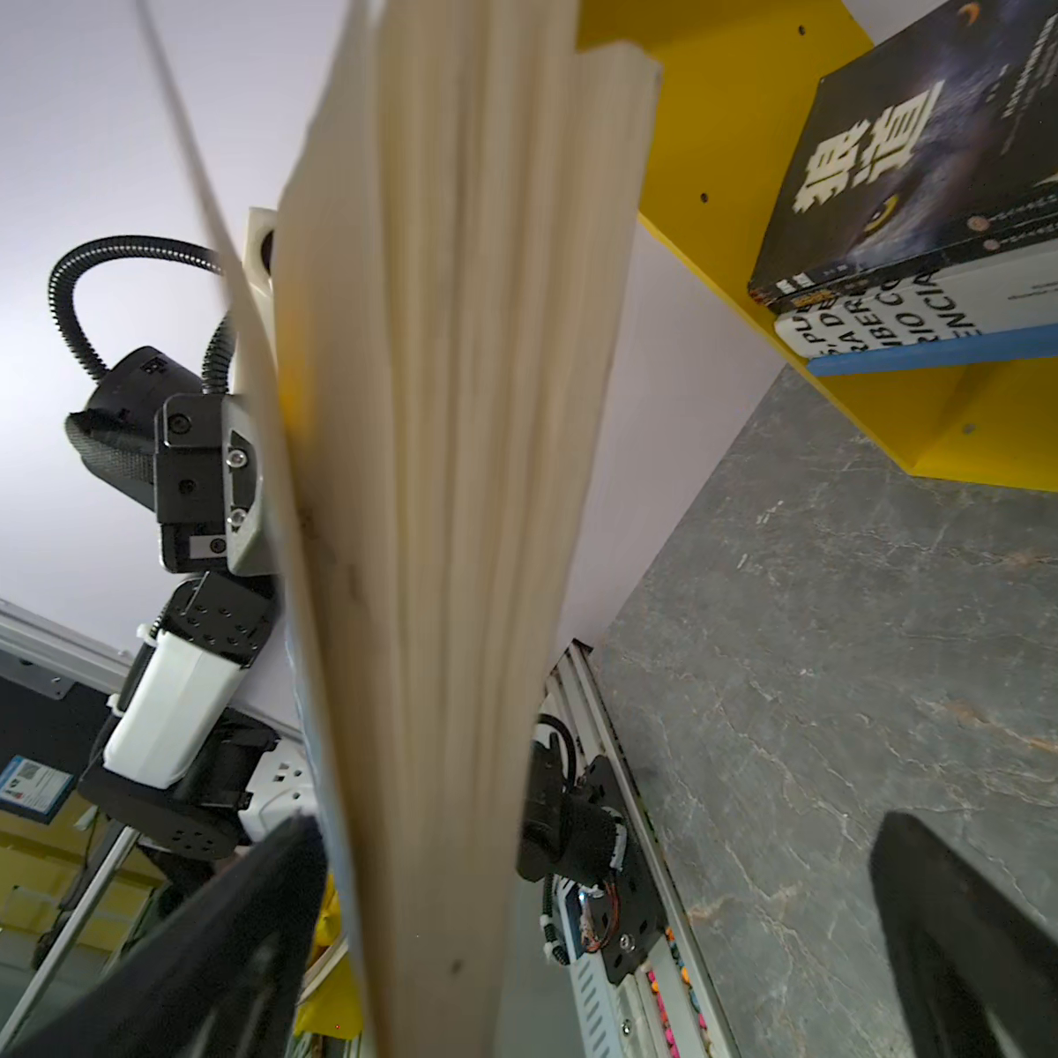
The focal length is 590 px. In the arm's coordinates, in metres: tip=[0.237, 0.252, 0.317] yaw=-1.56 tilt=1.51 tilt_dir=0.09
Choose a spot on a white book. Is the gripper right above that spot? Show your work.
White book: at (959, 308)
Where the gripper would land: right of the picture
Error right in the picture: about 0.127 m (measured in the arm's xy plane; from this camera angle, the point appears left of the landing spot)
Error up in the picture: about 0.251 m
Picture right, in the arm's axes = (cos(yaw), sin(yaw)) = (cos(-1.56), sin(-1.56)) = (0.011, -1.000)
Picture up, in the arm's axes = (-sin(yaw), cos(yaw)) = (1.000, 0.011)
Move = error right * picture right + error up * picture up = 0.127 * (0.011, -1.000) + 0.251 * (1.000, 0.011) = (0.252, -0.124) m
New position = tip + move = (0.237, 0.252) + (0.252, -0.124) = (0.489, 0.128) m
Length of the move = sqrt(0.252^2 + (-0.124)^2) = 0.281 m
Lined up (within 0.02 m)? 0.281 >= 0.02, so no
